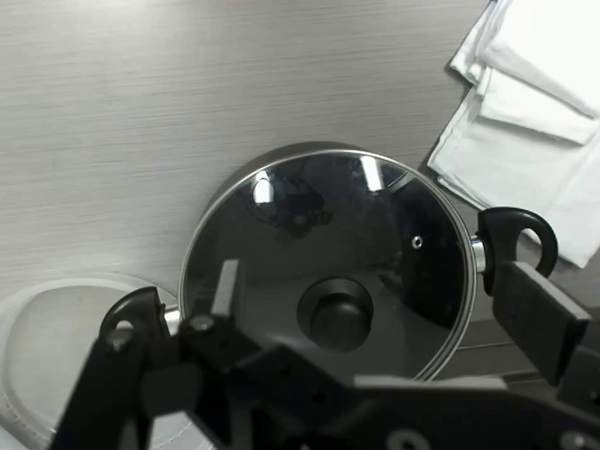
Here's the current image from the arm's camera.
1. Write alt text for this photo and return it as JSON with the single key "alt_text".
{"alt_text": "Overhead view of a dark pot with a glass lid on a grey surface, with folded white cloths nearby and a black gripper in the foreground."}
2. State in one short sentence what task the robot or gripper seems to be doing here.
The gripper seems to be positioned over a lidded pot, possibly to handle the pot or its lid.
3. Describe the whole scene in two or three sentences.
A dark pot with a glass lid and black side handles sits on a grey, finely streaked surface, seen from above. Folded white cloths lie at the upper right, and a pale, translucent rounded object is at the lower left. Black gripper parts cover much of the bottom edge of the view.
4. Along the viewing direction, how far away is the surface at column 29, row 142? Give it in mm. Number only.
419
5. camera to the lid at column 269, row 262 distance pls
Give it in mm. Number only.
362
